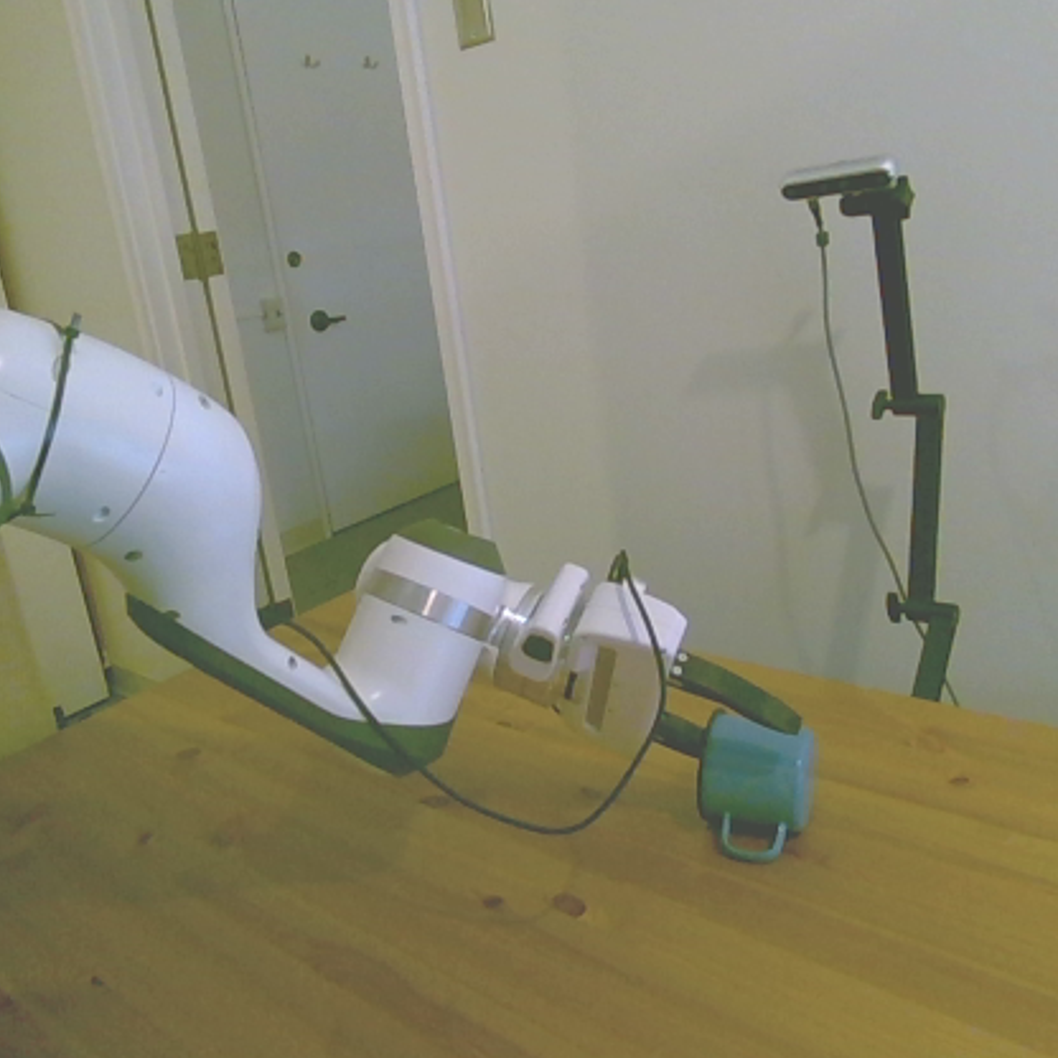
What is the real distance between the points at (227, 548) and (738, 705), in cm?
37.6
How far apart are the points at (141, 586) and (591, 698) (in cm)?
37.2
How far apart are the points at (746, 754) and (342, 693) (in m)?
0.330
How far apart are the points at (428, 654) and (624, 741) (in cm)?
22.4
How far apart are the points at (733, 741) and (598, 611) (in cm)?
17.9
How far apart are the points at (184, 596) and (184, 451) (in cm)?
8.7
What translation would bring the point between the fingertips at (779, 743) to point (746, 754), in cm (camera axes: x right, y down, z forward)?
-1.7, 1.7, 3.2
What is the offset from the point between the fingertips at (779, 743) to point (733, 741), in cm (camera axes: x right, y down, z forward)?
-2.6, 0.9, 3.9
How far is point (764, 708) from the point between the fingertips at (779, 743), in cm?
5.3
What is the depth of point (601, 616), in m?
0.707
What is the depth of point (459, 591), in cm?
69.0
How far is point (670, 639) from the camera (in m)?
0.695
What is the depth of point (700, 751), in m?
0.791
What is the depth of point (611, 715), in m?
0.796
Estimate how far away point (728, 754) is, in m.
0.784
